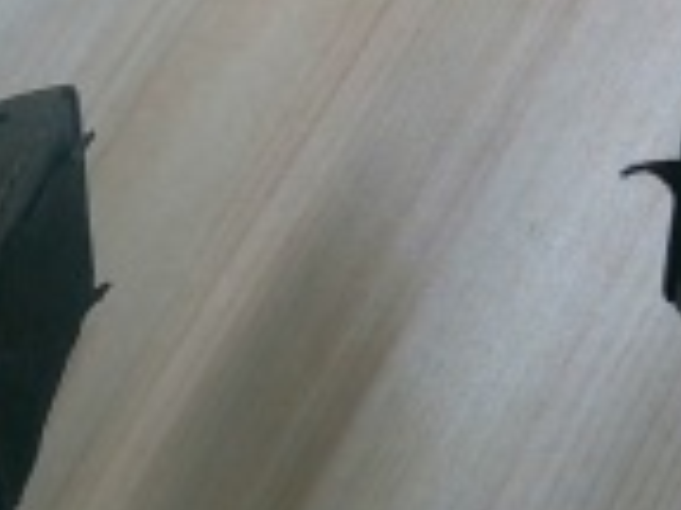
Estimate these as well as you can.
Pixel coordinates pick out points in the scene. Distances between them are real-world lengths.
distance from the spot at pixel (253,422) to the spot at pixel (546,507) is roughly 2 inches
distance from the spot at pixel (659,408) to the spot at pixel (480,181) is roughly 2 inches
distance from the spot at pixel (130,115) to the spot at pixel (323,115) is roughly 1 inch
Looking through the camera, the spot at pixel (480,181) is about 6 inches away.
